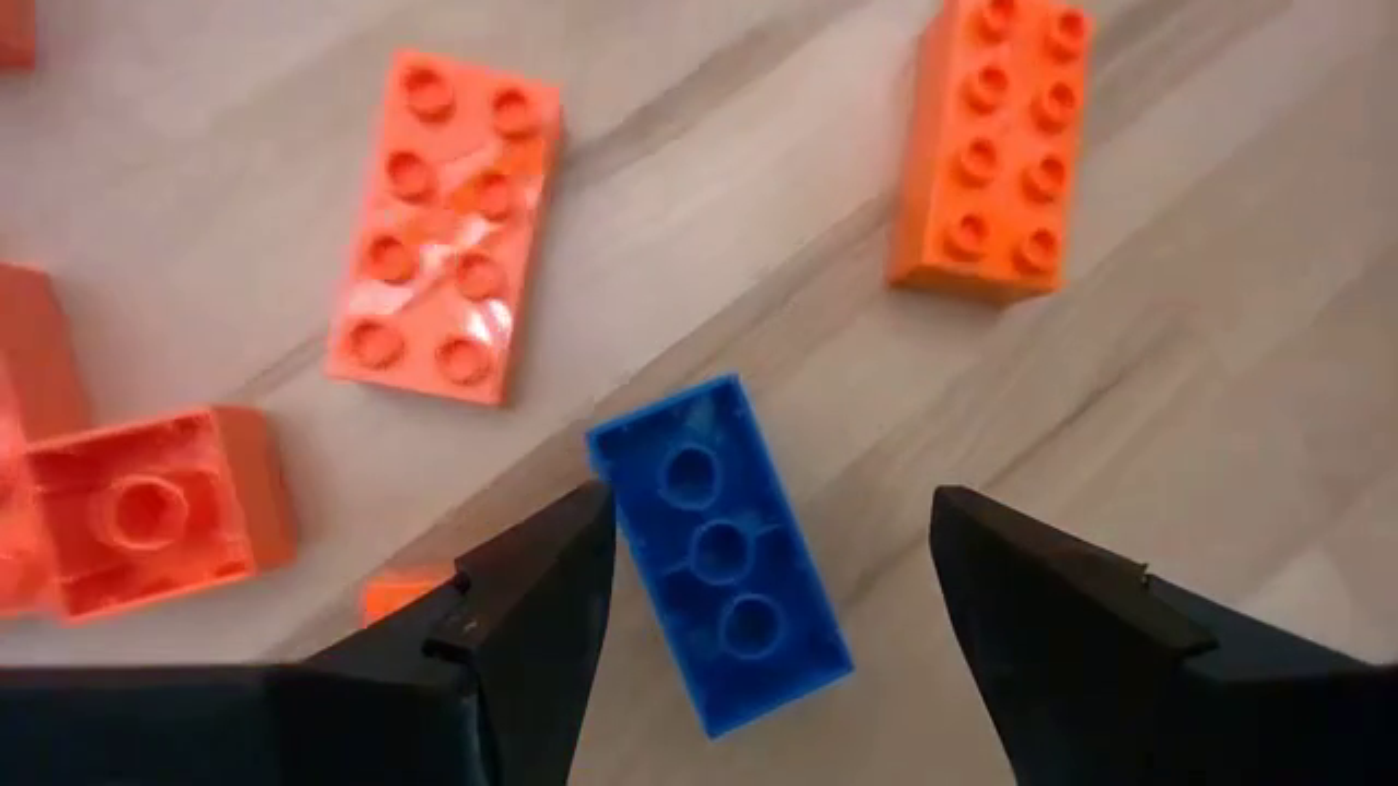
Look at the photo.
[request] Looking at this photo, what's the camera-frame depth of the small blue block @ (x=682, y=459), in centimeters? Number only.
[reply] 14.0
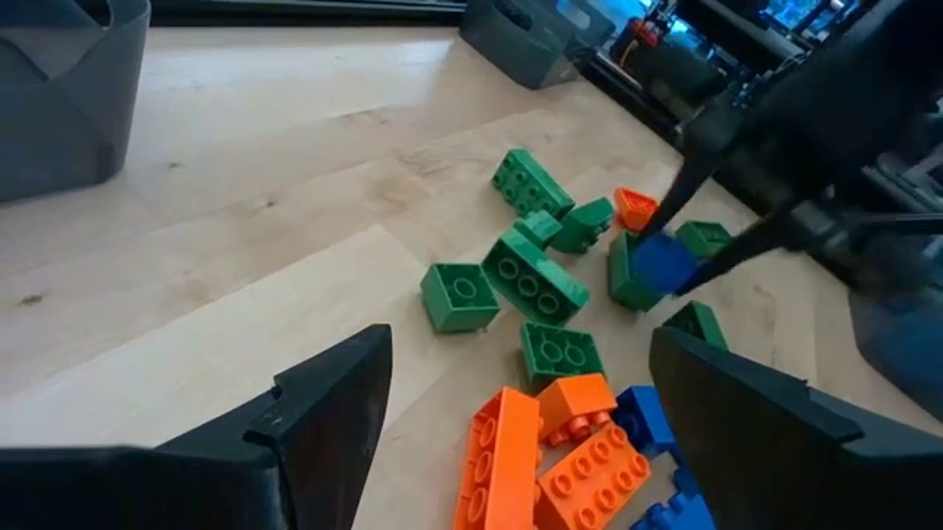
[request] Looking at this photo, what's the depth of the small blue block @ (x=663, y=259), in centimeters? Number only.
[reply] 27.8
